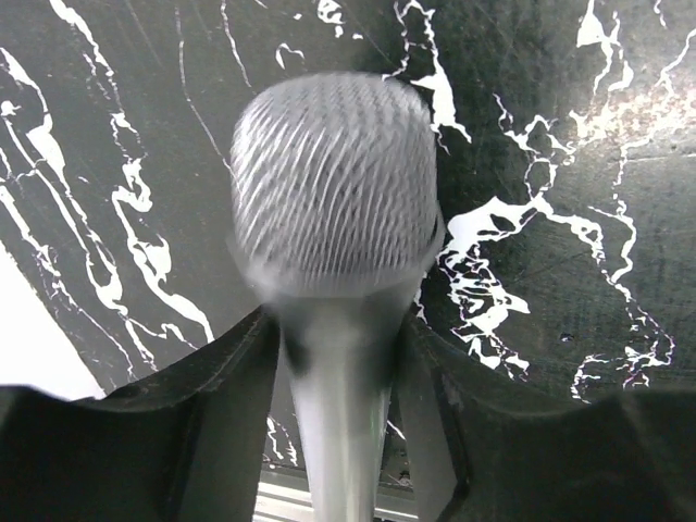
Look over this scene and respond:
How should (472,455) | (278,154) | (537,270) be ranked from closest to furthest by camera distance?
(472,455) → (278,154) → (537,270)

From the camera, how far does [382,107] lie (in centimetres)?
10.1

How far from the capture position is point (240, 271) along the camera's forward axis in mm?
176

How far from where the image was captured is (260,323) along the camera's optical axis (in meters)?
0.12

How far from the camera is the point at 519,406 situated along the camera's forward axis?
67 mm

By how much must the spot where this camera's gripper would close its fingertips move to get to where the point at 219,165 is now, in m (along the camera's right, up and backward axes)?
(-0.041, 0.053, -0.002)

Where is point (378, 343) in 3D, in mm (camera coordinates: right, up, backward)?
(12, -23, -127)

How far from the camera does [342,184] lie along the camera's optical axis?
0.324 feet

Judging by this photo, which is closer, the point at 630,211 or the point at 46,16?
the point at 630,211

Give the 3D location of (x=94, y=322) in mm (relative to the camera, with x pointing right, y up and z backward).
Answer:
(-137, -32, -236)

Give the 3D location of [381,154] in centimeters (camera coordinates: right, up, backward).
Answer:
(1.0, 2.5, -9.9)

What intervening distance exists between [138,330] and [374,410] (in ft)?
0.47

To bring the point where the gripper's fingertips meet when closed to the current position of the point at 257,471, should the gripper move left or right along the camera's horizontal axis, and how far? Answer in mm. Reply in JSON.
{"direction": "left", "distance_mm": 21}

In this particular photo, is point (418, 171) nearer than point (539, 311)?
Yes

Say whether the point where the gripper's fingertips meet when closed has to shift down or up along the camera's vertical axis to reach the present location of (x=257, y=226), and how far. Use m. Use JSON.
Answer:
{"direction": "up", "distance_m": 0.027}

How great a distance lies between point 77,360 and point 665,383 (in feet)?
0.99

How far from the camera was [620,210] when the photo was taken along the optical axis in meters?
0.12

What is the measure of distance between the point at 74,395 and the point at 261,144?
0.927 ft

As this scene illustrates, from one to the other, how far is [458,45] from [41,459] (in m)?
0.12

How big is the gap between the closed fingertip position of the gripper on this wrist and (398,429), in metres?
0.08

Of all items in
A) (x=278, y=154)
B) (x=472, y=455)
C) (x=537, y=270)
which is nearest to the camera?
(x=472, y=455)

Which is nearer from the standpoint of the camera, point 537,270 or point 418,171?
point 418,171

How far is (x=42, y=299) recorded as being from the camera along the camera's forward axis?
0.789 feet

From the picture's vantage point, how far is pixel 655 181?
0.356ft

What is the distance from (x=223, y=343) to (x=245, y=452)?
26 millimetres

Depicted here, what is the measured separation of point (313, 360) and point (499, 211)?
7.1 centimetres

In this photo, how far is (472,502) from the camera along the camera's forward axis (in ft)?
0.23
